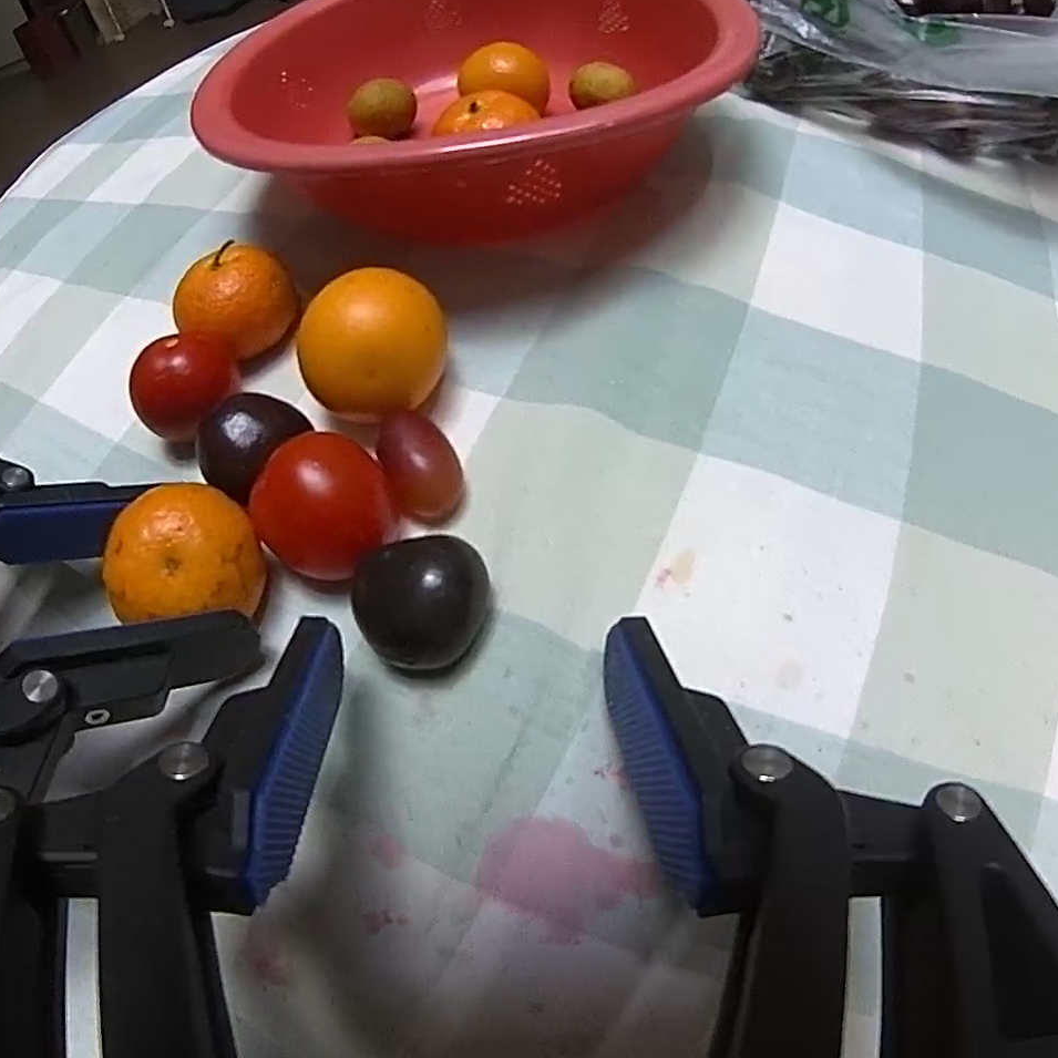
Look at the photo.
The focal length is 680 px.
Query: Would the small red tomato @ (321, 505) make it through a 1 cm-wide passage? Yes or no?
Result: No
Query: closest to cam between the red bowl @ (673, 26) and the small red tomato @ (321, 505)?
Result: The small red tomato is nearer.
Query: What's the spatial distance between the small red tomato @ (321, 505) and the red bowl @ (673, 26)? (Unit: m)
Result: Best guess: 0.22 m.
